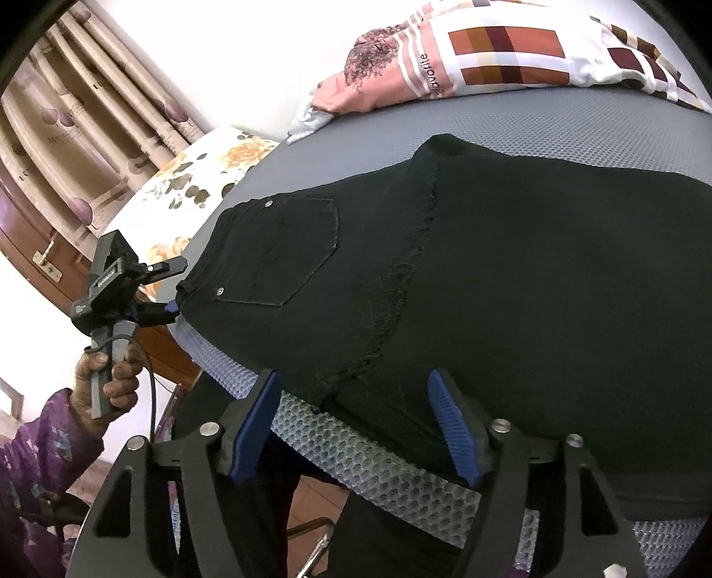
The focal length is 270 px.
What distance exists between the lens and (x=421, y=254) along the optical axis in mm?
162

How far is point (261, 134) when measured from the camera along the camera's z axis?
81.9cm

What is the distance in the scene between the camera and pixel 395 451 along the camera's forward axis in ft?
0.39

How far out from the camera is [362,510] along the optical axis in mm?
111

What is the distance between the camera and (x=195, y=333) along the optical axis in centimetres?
29.3

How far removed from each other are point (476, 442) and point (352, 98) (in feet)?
1.81

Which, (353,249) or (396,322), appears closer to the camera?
(396,322)

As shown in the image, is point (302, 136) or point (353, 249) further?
point (302, 136)

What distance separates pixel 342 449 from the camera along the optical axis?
0.14 meters

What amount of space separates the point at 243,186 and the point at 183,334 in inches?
16.68

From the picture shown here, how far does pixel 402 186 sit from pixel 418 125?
195mm

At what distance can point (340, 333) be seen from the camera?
16.5 centimetres

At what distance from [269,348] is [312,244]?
0.303 feet

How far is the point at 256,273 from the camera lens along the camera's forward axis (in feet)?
0.80

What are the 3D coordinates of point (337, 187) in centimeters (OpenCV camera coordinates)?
(-1.7, -11.2, 25.3)

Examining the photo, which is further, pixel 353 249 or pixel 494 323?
pixel 353 249

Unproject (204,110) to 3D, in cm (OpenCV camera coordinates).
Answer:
(-61.0, -77.4, 78.2)
